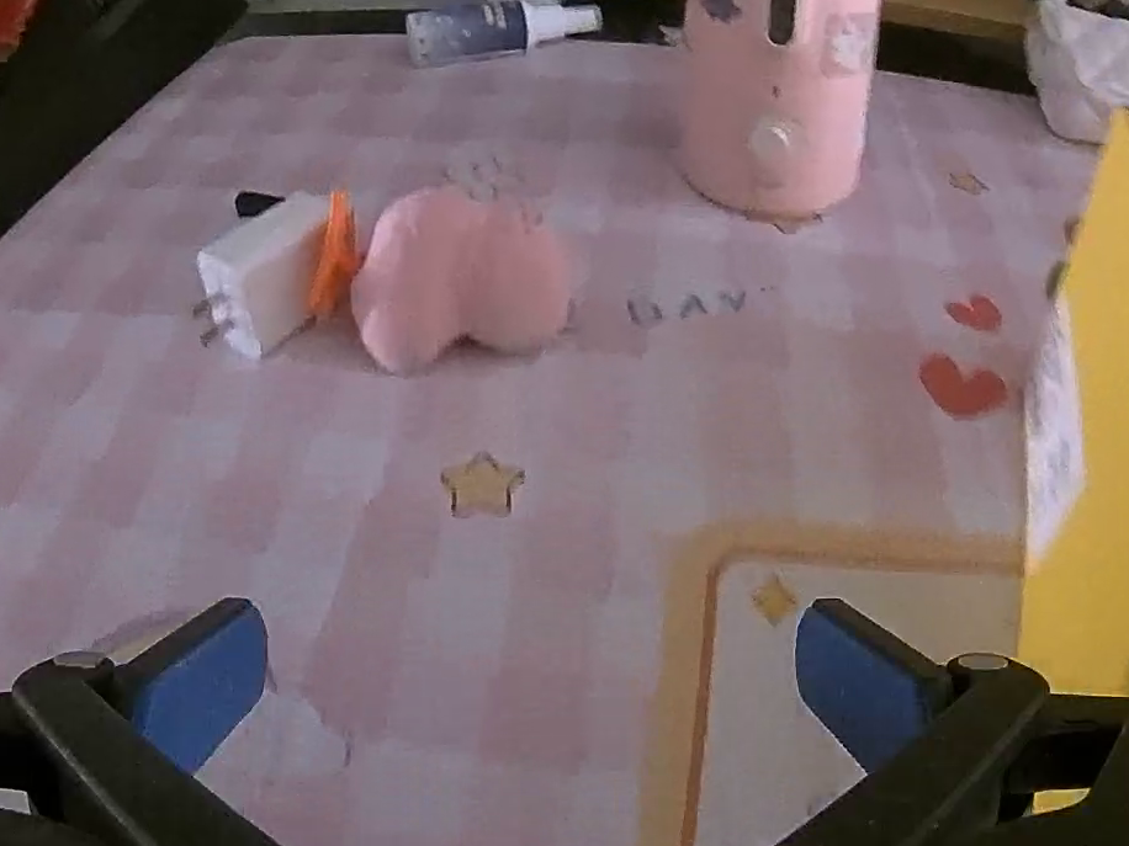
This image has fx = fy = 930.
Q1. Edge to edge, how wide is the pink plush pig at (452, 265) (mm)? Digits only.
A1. 77

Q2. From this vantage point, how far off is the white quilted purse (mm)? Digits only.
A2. 426

